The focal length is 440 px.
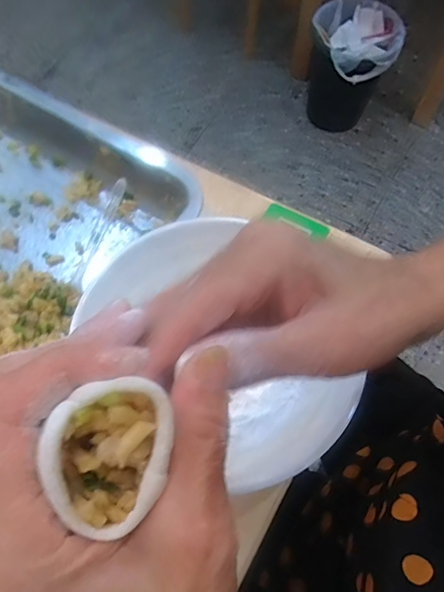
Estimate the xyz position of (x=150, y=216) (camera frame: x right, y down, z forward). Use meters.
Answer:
(-0.065, -0.069, 0.410)

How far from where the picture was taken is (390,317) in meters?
0.171

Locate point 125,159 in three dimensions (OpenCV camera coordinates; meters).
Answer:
(-0.084, -0.115, 0.400)

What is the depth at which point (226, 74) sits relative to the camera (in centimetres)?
157.7

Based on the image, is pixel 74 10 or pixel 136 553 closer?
pixel 136 553

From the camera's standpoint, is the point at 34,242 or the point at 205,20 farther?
the point at 205,20

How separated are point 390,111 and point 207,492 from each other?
1.619 meters

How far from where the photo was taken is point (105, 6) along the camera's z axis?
173.7cm

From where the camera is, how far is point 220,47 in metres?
1.654

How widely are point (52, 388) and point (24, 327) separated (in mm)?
226

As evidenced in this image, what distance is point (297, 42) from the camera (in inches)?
61.19

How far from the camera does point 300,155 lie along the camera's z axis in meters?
1.433

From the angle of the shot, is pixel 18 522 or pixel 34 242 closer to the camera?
pixel 18 522

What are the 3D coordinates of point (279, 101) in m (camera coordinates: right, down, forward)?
(0.185, -0.622, 1.540)

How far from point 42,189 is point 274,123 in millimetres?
1202

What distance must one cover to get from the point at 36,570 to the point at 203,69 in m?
1.683

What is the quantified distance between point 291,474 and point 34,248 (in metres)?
0.296

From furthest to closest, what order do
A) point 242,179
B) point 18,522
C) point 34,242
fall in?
point 242,179
point 34,242
point 18,522

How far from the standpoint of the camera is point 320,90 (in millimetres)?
1527

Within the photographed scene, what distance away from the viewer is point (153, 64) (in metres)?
1.535

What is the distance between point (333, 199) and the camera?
1355 mm

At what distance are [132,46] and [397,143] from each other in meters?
0.895

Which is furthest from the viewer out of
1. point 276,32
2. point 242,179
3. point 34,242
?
point 276,32
